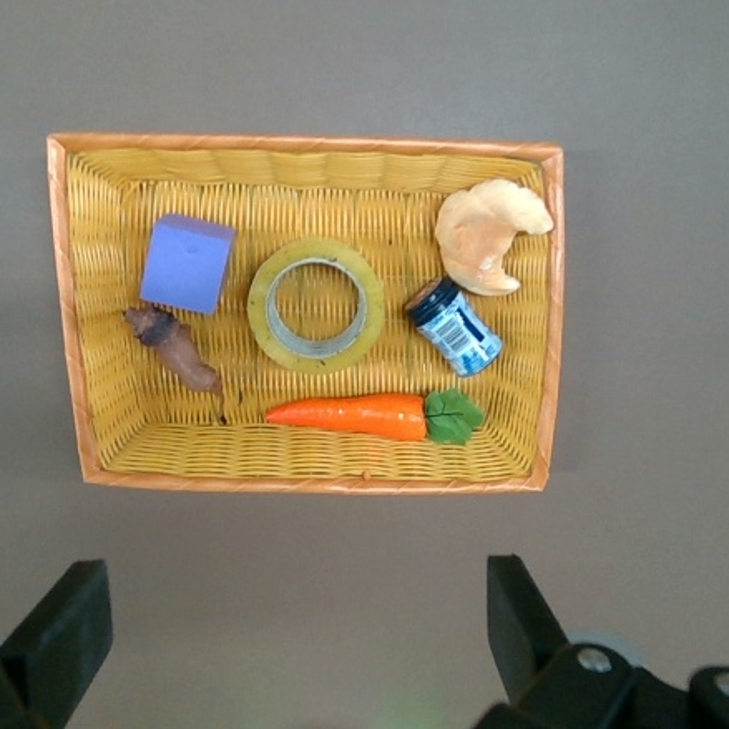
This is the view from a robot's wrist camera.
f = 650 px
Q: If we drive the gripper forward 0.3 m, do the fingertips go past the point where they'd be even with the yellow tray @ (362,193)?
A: No
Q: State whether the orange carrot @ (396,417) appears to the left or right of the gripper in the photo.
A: right
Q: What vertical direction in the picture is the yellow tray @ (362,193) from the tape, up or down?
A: up
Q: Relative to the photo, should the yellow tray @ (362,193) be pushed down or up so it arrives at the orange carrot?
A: down
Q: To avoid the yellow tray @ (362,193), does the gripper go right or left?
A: left
